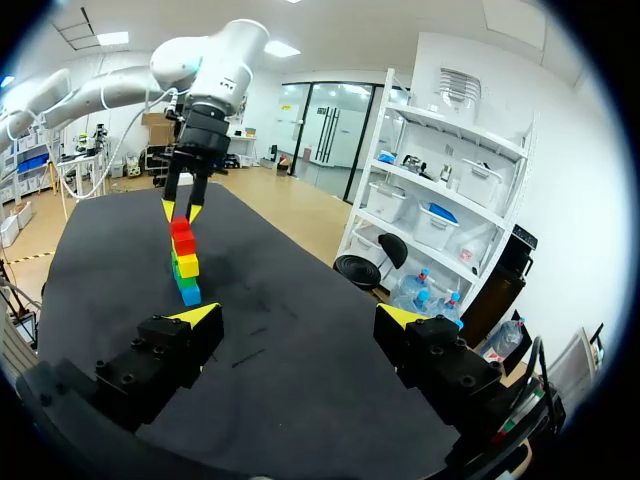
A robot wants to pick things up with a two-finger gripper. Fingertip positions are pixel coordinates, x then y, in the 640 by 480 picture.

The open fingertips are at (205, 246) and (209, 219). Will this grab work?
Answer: No

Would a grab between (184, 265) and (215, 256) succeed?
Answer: No

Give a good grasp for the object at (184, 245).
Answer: [[168, 246], [197, 239]]

